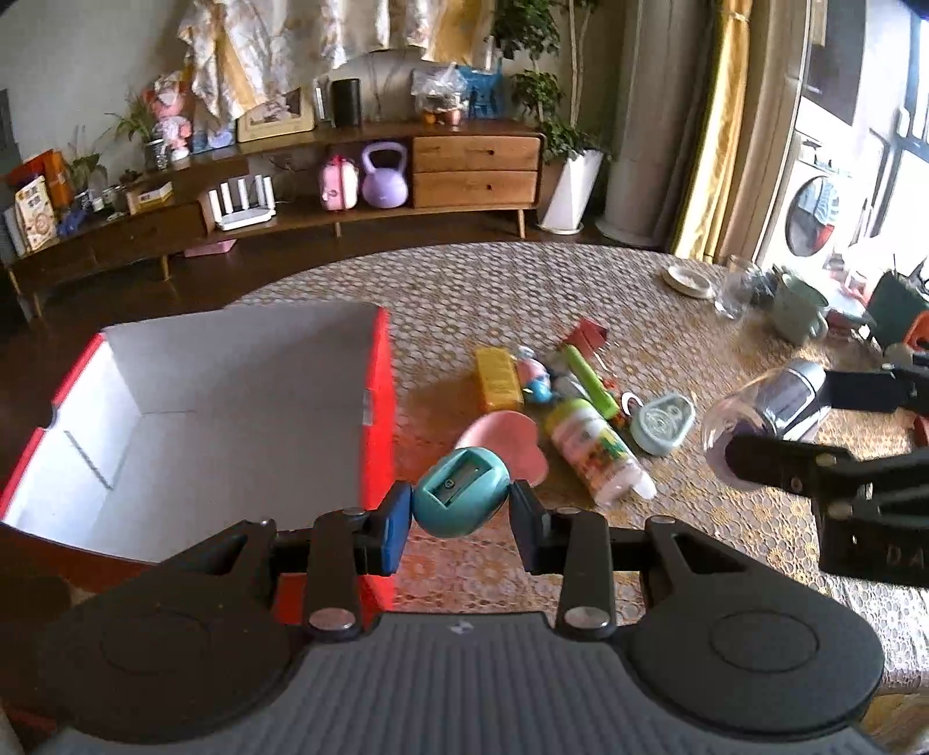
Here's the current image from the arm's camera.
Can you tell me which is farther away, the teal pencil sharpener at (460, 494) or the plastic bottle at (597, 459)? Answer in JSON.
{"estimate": "plastic bottle"}

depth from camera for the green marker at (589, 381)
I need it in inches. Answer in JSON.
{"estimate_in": 15.0}

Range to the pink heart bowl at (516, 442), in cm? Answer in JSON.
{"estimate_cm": 34.5}

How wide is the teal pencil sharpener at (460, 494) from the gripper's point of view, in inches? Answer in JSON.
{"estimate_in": 1.4}

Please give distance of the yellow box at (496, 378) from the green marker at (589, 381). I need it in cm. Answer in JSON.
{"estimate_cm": 8.5}

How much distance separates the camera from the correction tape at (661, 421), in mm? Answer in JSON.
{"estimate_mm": 361}

